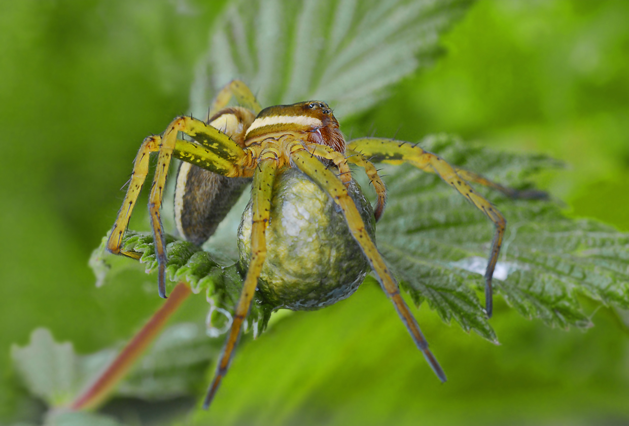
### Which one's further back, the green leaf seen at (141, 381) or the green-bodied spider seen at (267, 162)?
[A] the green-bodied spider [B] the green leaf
[B] the green leaf

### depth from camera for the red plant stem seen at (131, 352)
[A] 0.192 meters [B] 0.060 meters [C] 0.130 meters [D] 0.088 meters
[B] 0.060 meters

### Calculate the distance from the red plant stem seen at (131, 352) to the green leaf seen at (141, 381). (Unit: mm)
8 millimeters

